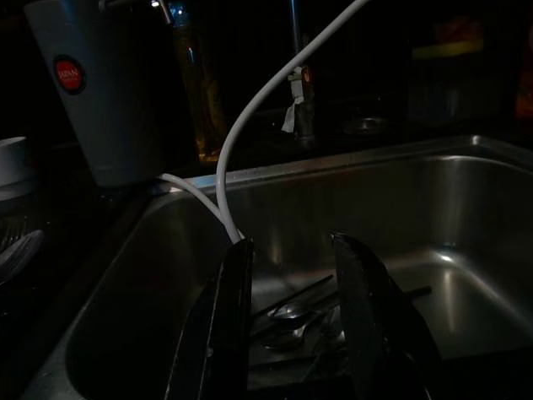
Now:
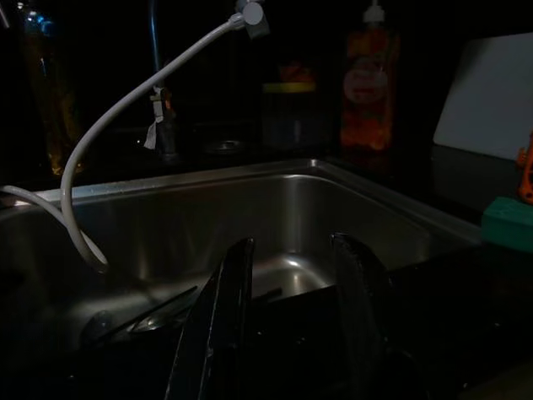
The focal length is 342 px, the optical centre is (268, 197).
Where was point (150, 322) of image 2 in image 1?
[288, 310]
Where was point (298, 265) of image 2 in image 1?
[452, 261]
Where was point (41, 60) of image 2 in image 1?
[189, 49]
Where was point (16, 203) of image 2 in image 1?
[171, 190]
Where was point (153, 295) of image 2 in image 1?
[290, 282]
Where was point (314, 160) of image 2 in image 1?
[476, 137]
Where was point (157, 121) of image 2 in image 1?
[296, 102]
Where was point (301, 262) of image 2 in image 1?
[456, 257]
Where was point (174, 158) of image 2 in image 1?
[312, 141]
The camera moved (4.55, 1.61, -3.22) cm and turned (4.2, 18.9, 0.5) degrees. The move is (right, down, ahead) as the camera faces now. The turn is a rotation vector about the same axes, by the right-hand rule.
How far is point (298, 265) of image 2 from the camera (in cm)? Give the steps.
Match in image 1: (452, 261)
Lens distortion: small
Without the rotation = (452, 261) rotated by (-4.2, -18.9, -0.5) degrees = (327, 278)
Parallax in x = 327 − 298 = 29 px
Pixels from centre = 327 − 268 = 59 px
Depth = (focal length × move right − pixels from centre × move ahead) / parallax = (342 × 4.55 − 59 × (-3.22)) / 29 = (1556.1 − (-189.98)) / 29 = 1746.08 / 29 = 60.2 cm
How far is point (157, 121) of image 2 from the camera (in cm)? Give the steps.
Match in image 1: (296, 102)
Lens distortion: small
Without the rotation = (296, 102) rotated by (-4.2, -18.9, -0.5) degrees = (181, 127)
Parallax in x = 181 − 157 = 24 px
Pixels from centre = 181 − 268 = -87 px
Depth = (focal length × move right − pixels from centre × move ahead) / parallax = (342 × 4.55 − (-87) × (-3.22)) / 24 = (1556.1 − 280.14) / 24 = 1275.96 / 24 = 53.2 cm
